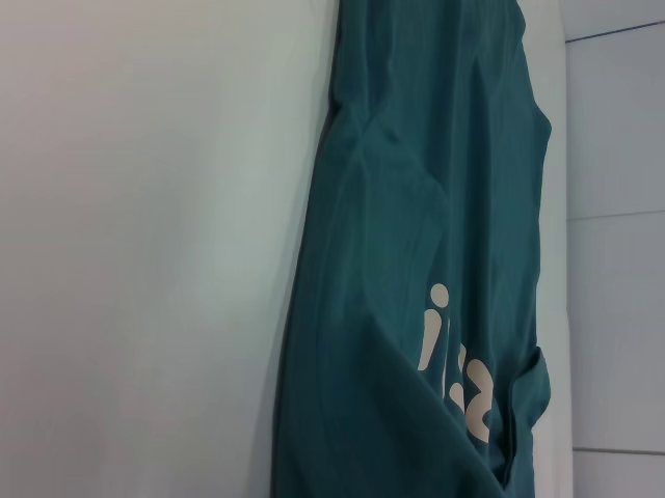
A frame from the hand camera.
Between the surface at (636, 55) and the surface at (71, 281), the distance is 1252 mm.
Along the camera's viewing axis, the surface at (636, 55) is 1161 mm out.
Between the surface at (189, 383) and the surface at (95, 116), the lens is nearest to the surface at (95, 116).
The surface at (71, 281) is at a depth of 136 mm.
